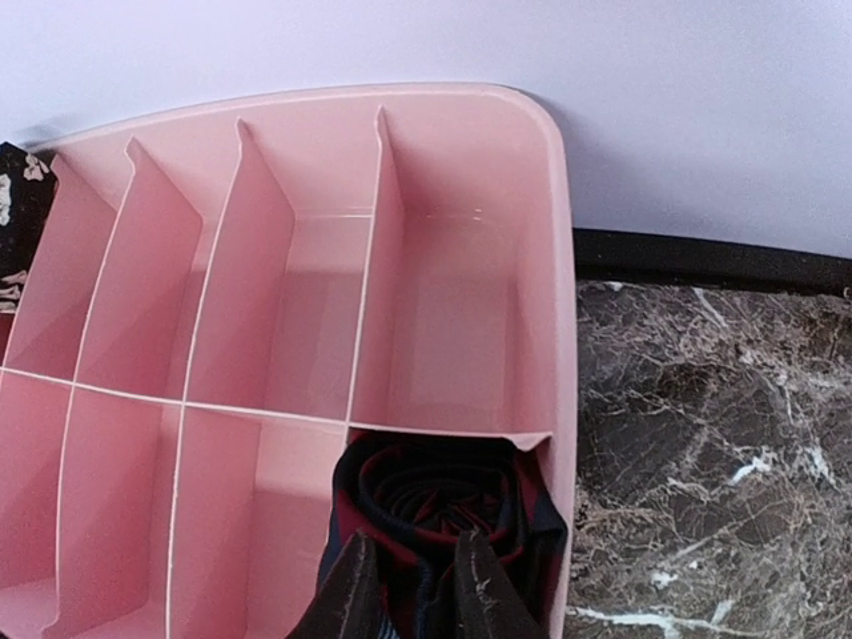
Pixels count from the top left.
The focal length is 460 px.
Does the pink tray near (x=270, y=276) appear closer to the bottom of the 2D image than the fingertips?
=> No.
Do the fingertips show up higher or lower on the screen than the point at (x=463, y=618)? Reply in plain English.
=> In the photo, the fingertips appear higher than the point at (x=463, y=618).
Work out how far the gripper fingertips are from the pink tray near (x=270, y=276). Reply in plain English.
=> The pink tray sits 14.6 cm from the gripper's fingertips.
